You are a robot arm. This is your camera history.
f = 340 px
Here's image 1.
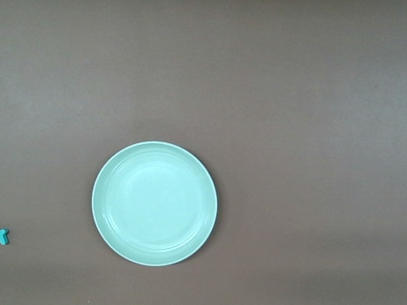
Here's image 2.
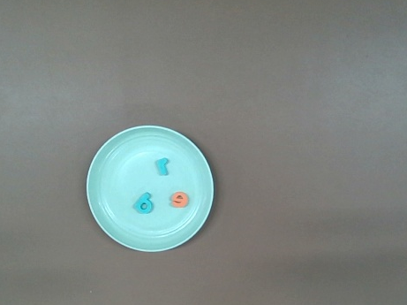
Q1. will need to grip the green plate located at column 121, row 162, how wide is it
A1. 20.0 centimetres

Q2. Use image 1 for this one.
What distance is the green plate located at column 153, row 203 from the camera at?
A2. 55.8 centimetres

